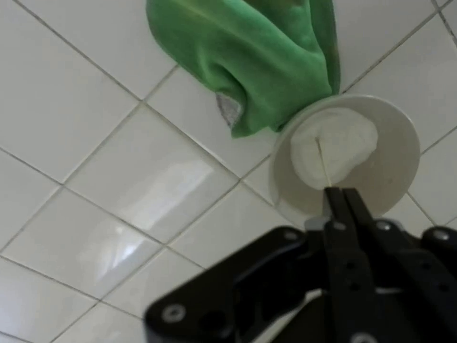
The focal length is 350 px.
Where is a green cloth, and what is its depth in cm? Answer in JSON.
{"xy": [253, 45], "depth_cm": 24.4}
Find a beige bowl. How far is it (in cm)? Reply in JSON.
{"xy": [381, 177], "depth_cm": 31.5}
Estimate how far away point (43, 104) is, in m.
0.274
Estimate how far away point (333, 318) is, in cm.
7.5
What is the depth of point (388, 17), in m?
0.279
